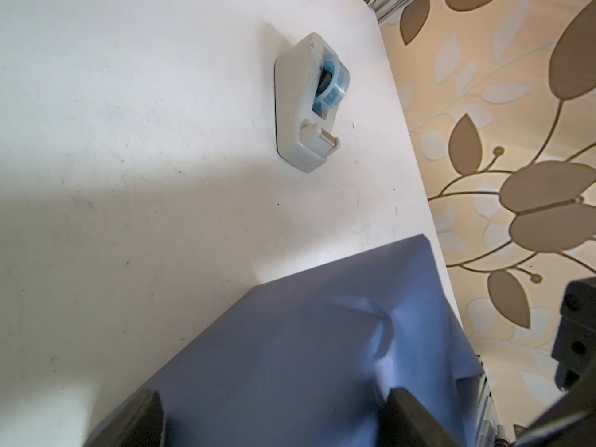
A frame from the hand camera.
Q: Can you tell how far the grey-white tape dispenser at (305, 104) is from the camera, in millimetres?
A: ~282 mm
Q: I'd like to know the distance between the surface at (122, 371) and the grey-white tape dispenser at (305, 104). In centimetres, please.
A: ~24.3 cm
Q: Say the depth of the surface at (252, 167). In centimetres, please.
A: ~25.5 cm
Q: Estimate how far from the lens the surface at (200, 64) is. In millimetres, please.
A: ~237 mm
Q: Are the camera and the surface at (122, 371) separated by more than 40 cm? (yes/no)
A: No
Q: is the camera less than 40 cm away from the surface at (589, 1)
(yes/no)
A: No
